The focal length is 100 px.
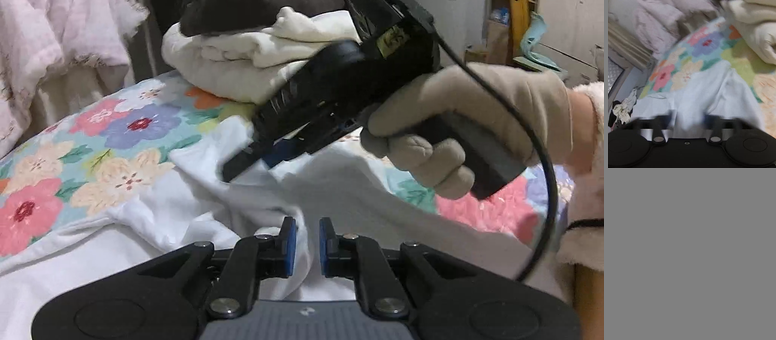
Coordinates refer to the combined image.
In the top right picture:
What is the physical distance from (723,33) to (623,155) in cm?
41.6

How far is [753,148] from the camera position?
41mm

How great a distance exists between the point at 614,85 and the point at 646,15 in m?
1.028

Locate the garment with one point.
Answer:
(708, 87)

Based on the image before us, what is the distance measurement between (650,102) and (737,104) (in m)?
0.367

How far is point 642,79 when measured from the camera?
0.684m

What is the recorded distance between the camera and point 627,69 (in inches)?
48.68

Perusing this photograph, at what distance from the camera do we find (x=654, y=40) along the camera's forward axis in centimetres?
71.2

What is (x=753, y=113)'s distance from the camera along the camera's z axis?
0.111 meters

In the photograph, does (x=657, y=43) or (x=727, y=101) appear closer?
(x=727, y=101)

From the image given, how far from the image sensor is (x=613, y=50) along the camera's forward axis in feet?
3.560

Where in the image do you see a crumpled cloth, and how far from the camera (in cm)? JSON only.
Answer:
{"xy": [622, 110], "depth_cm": 61.2}

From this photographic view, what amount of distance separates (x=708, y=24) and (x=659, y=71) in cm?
41.1

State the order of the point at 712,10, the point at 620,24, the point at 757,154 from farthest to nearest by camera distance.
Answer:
the point at 620,24, the point at 712,10, the point at 757,154

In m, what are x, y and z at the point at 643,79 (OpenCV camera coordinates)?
(-0.377, -0.040, 0.685)

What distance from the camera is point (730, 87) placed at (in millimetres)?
162

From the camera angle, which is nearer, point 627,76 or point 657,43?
point 657,43

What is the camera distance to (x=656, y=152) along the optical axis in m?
0.043

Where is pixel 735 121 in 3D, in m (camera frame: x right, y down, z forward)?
(0.042, 0.034, 0.080)
